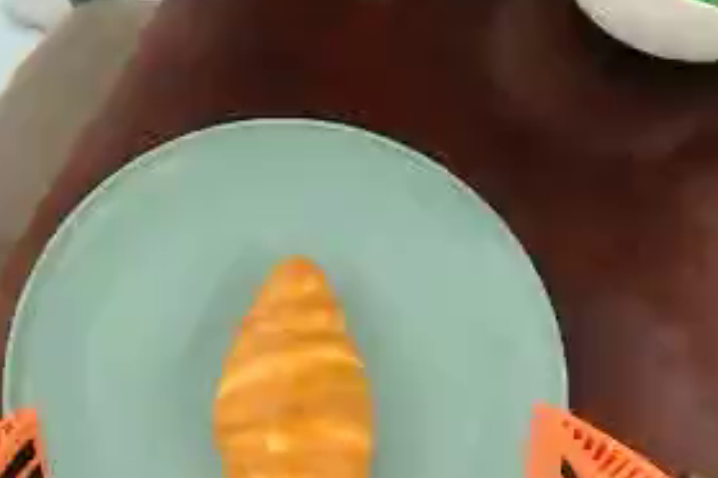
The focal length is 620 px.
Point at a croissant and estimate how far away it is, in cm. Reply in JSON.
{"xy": [294, 397], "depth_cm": 25.1}
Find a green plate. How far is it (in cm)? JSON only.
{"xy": [140, 289], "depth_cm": 30.7}
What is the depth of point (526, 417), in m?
0.286
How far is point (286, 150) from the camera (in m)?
0.329
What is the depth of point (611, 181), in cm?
34.5
